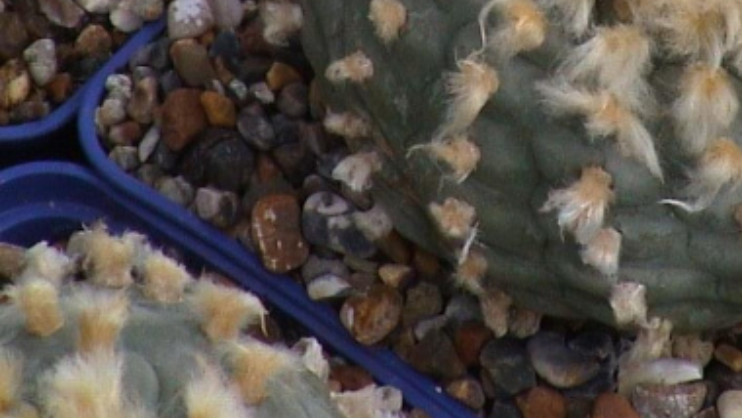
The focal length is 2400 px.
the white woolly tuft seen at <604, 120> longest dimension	15 mm
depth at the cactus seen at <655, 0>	245 mm
